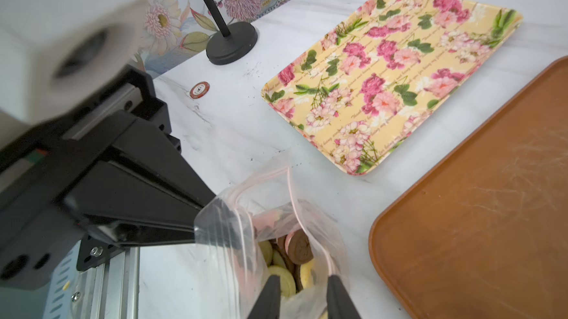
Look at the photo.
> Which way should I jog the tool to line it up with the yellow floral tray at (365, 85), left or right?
right
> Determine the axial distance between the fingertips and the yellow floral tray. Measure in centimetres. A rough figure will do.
25
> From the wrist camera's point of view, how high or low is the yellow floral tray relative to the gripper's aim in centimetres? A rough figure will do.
5 up
